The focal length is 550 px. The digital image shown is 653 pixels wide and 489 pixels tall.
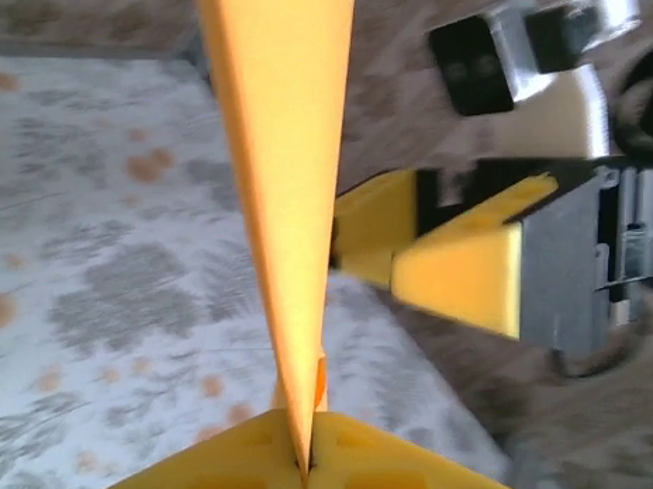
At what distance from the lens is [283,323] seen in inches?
2.76

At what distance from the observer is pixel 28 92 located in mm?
535

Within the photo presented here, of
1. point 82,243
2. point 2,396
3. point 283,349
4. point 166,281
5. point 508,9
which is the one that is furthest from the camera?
point 166,281

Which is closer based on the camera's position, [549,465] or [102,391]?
[102,391]

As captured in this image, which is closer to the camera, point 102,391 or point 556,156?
point 556,156

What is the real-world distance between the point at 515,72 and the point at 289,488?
19.3 cm

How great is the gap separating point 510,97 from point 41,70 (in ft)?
1.734

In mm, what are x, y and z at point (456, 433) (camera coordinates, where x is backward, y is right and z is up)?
(-687, 160, -233)

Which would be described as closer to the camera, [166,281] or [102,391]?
[102,391]

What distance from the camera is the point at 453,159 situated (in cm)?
71.4

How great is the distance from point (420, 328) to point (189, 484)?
2.430ft

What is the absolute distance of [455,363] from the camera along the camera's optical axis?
77.8cm

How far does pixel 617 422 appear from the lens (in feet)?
2.279

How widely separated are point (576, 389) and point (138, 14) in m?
0.742

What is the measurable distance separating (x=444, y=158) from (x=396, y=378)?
0.941ft

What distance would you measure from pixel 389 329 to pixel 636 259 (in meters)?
0.540

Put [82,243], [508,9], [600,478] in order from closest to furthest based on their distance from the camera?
1. [508,9]
2. [82,243]
3. [600,478]

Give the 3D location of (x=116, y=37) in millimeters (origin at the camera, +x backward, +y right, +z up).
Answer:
(-704, -279, 275)

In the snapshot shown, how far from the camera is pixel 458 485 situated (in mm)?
67

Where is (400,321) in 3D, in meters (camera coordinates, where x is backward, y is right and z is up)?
(-0.756, 0.100, -0.104)

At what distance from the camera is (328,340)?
626 millimetres

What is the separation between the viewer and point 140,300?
18.90 inches

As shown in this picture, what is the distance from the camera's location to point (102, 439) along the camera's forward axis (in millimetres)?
384
